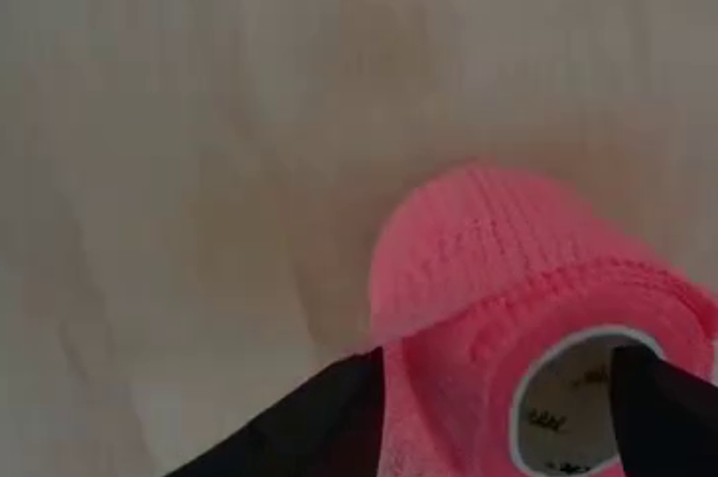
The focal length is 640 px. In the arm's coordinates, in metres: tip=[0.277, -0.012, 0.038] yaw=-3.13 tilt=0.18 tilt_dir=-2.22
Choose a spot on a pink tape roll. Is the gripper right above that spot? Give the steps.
Pink tape roll: pixel (515, 288)
Going straight down, the gripper lands at: (496, 375)
Gap right in the image ≈ 0.002 m
Gap up in the image ≈ 0.016 m
Image right, in the arm's axes = (cos(yaw), sin(yaw)) = (cos(-3.13), sin(-3.13)) = (-1.000, -0.012)
Image up, in the arm's axes = (-sin(yaw), cos(yaw)) = (0.012, -1.000)
Move = gap right × image right + gap up × image up = 0.002 × (-1.000, -0.012) + 0.016 × (0.012, -1.000) = (-0.002, -0.016) m
Goal = tip + move = (0.277, -0.012) + (-0.002, -0.016) = (0.275, -0.028) m
Length of the move = √((-0.002)² + (-0.016)²) = 0.016 m
Lined up (within 0.02 m)? 0.016 < 0.02, so yes
